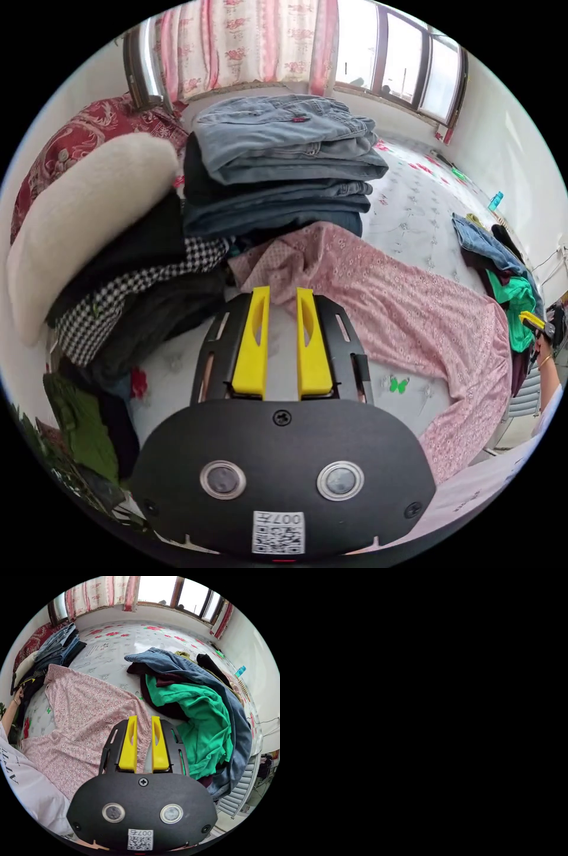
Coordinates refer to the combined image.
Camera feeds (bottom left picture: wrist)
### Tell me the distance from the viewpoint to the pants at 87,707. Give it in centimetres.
32.2 cm

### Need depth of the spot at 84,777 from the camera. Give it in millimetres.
236 mm

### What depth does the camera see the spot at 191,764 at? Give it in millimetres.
216 mm

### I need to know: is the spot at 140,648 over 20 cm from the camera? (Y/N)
Y

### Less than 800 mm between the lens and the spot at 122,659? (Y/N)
Y

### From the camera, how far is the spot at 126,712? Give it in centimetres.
31.9 cm

